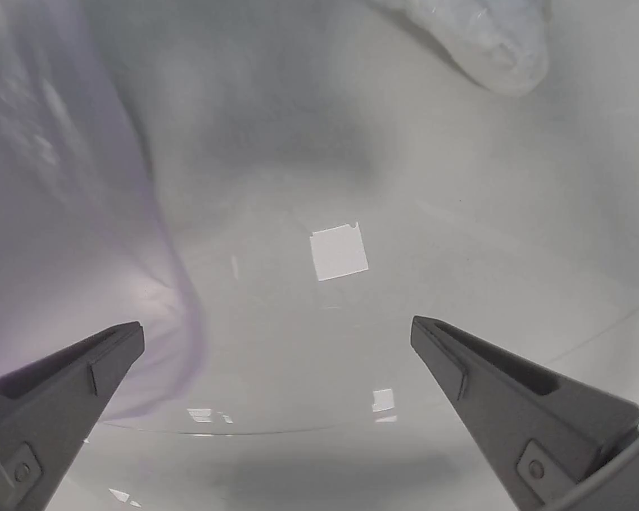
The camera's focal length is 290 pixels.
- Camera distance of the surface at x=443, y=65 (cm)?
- 16.0 cm.
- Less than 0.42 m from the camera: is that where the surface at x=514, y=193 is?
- Yes.
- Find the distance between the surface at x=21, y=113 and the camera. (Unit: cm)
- 15.7 cm.
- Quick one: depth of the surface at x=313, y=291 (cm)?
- 20.9 cm.
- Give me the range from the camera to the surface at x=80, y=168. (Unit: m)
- 0.177 m.
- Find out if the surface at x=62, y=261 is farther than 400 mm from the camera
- No.
